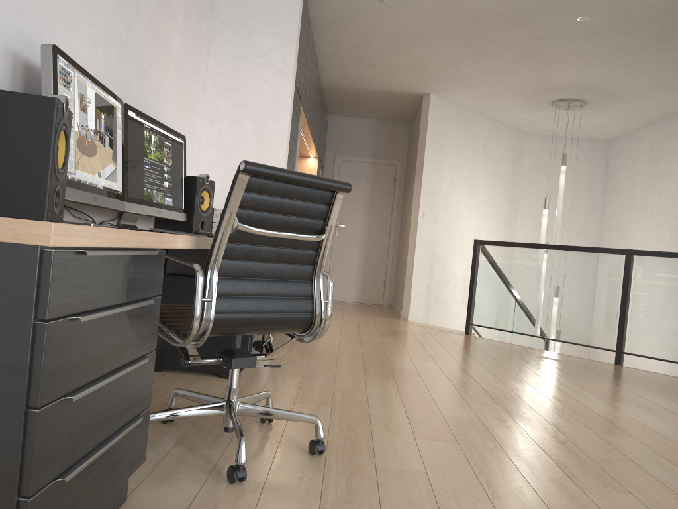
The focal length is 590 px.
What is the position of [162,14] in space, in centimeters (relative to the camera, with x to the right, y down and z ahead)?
(-93, -126, 309)

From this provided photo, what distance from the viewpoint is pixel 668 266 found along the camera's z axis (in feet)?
15.9

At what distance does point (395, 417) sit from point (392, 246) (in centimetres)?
591

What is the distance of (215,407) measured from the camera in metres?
2.09

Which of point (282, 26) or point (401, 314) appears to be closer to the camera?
point (282, 26)

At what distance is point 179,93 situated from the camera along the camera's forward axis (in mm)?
3493

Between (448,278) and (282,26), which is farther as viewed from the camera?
(448,278)

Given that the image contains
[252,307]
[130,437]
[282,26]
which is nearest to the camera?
[130,437]

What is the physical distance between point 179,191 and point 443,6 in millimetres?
2704

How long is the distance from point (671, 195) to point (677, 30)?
8.73 feet

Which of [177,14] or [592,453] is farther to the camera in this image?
[177,14]

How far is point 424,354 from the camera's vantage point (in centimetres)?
460

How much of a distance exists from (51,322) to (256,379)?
2.27m

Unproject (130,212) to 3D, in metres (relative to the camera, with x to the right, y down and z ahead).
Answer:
(-0.90, -0.18, 2.53)

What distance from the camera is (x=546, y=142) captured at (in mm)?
8525

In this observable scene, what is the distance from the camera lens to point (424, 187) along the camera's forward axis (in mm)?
7000

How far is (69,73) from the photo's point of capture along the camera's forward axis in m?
1.88

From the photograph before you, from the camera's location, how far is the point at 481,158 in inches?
307

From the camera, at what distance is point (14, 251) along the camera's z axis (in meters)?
1.00

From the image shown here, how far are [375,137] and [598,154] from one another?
324 centimetres

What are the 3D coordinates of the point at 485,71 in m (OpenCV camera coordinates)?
(1.49, -1.86, 5.97)

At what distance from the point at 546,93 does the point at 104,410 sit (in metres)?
6.29

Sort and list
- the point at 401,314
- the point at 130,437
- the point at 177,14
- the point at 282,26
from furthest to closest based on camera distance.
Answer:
the point at 401,314, the point at 282,26, the point at 177,14, the point at 130,437
